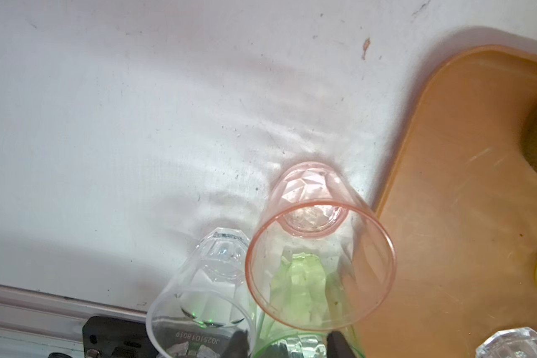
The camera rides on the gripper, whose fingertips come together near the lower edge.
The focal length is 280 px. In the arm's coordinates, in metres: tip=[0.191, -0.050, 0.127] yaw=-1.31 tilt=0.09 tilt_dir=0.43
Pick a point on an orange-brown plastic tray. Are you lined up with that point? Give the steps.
Orange-brown plastic tray: at (472, 214)
Going straight down, the gripper lands at: (285, 199)
Offset right in the picture ~ 0.137 m
Offset up in the picture ~ -0.009 m
Picture right, in the arm's axes = (cos(yaw), sin(yaw)) = (cos(-1.31), sin(-1.31)) = (0.258, -0.966)
Picture up, in the arm's axes = (-sin(yaw), cos(yaw)) = (0.966, 0.258)
Move = offset right * picture right + offset up * picture up = 0.137 * (0.258, -0.966) + (-0.009) * (0.966, 0.258) = (0.027, -0.135) m
Target = tip + move = (0.191, -0.050) + (0.027, -0.135) = (0.218, -0.185) m
Distance to move = sqrt(0.027**2 + (-0.135)**2) = 0.138 m
Lined up (within 0.02 m)? 0.138 >= 0.02, so no
